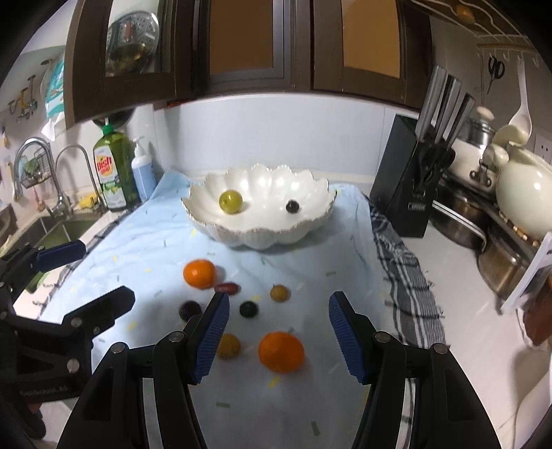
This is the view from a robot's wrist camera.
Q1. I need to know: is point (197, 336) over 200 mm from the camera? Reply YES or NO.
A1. NO

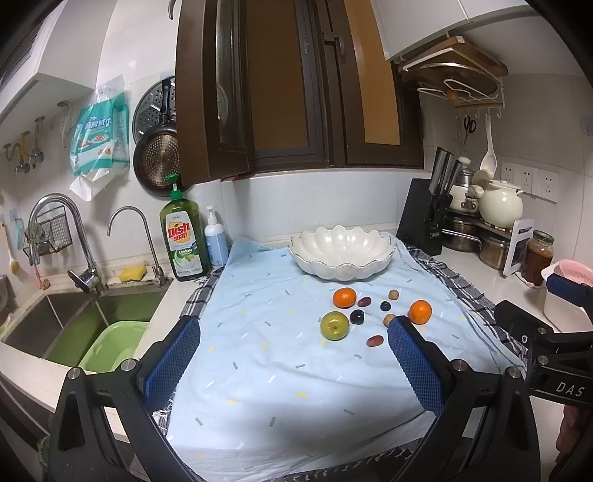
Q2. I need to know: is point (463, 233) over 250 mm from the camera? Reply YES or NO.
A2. YES

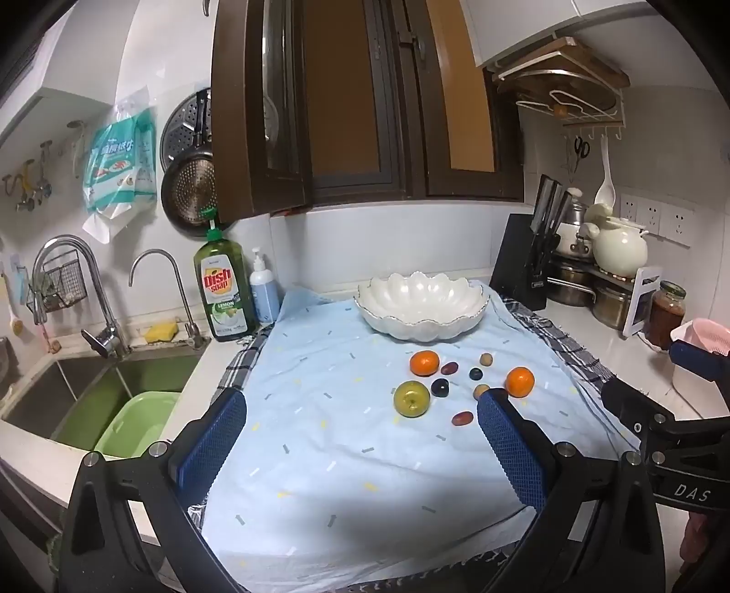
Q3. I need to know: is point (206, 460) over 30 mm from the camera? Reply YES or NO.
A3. YES

